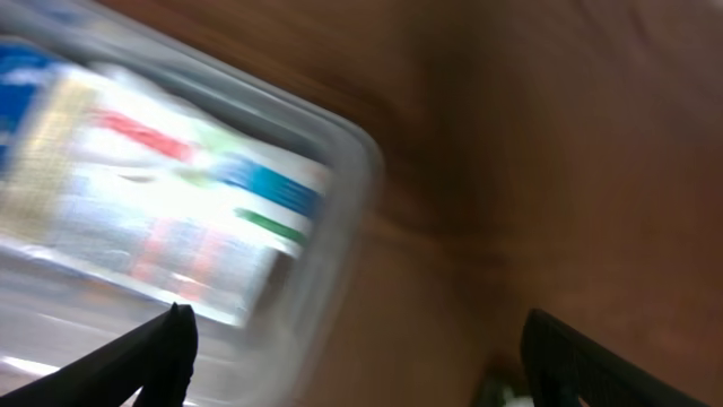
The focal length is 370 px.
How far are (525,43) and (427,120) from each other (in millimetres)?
115

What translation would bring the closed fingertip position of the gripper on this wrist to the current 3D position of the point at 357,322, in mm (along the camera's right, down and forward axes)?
(0, 51, 167)

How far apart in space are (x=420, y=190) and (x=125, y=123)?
19.2 cm

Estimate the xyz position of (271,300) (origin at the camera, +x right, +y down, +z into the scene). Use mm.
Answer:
(-58, 66, 246)

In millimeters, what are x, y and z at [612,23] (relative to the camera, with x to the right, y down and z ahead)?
(232, -162, 330)

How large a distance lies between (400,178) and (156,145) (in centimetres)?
16.0

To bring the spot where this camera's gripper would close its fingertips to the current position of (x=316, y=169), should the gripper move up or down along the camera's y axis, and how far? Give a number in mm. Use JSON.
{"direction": "up", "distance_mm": 54}

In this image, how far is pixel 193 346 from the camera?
0.096 m

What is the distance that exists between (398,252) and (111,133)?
0.192 meters

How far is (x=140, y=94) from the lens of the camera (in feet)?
0.607

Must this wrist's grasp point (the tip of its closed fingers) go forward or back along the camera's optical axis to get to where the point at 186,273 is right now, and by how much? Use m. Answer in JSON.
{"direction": "forward", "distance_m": 0.105}

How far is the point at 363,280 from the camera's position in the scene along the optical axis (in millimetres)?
263

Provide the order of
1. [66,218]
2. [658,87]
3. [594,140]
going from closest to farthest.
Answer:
1. [66,218]
2. [594,140]
3. [658,87]

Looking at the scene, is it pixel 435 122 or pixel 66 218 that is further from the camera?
pixel 435 122

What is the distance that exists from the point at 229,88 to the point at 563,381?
0.237 m

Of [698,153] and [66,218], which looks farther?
[698,153]

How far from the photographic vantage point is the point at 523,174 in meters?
0.301

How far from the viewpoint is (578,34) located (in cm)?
32.0

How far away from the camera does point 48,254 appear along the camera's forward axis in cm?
19.1

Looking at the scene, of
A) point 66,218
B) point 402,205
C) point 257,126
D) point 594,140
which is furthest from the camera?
point 594,140

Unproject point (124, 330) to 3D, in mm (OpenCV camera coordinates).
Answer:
(-143, 79, 222)

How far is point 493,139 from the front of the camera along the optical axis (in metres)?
0.294

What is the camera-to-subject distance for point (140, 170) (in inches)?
7.49

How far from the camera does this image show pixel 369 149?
267 millimetres

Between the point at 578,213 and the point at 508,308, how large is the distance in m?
0.105

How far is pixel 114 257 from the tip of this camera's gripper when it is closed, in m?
0.161

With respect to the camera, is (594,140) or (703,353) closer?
(594,140)
